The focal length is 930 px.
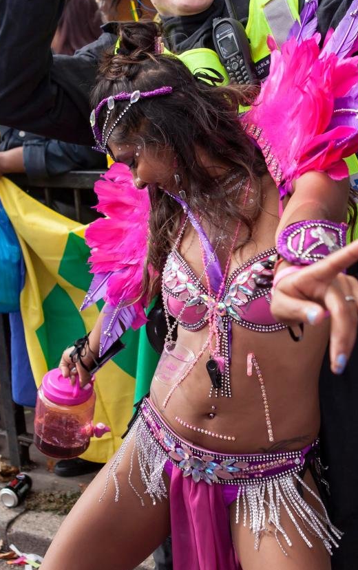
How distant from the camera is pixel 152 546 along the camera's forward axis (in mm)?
2182

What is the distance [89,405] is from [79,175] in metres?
1.43

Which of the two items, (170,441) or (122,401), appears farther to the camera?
(122,401)

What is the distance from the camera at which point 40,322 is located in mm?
3867

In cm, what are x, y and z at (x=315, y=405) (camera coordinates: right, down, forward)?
(29, 26, 196)

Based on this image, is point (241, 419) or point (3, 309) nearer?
point (241, 419)

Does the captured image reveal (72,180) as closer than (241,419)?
No

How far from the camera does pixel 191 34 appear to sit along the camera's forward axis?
7.43ft

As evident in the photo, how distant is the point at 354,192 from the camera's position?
6.63 feet

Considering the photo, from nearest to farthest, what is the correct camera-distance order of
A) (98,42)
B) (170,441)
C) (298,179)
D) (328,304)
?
(328,304) < (298,179) < (170,441) < (98,42)

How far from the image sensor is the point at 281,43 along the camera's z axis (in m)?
2.12

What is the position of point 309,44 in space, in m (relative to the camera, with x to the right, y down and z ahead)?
(0.25, -0.47, 1.79)

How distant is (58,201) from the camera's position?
398cm

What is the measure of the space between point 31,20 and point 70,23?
7.24ft

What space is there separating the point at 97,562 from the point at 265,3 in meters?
1.36

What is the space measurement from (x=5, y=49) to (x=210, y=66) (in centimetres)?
63

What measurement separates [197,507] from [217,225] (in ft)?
2.01

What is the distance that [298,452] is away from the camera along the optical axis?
77.4 inches

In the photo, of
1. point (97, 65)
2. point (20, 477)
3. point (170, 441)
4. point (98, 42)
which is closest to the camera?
point (170, 441)

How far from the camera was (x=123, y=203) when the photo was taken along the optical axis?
2266mm

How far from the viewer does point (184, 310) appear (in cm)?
195

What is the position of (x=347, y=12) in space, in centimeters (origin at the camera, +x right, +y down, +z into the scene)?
(37, -61, 204)

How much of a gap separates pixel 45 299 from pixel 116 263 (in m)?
1.69
